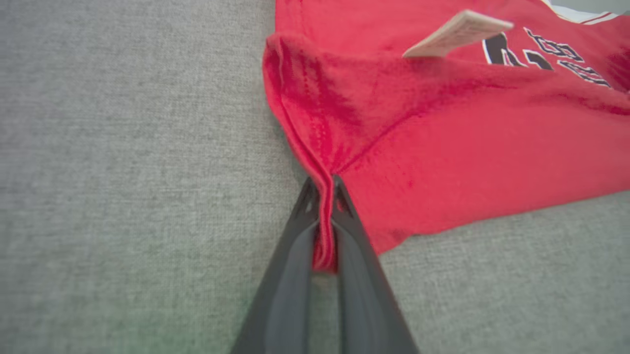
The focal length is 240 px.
| the surface at (326,38) distance to camera (centimetres) | 13.2 |
| depth of the surface at (217,115) (centimetres) | 10.0 |
| farther object (the surface at (516,165) | the surface at (78,277)) | surface at (516,165) |
| camera-to-surface at (393,276) distance (centimetres) | 8.6 |
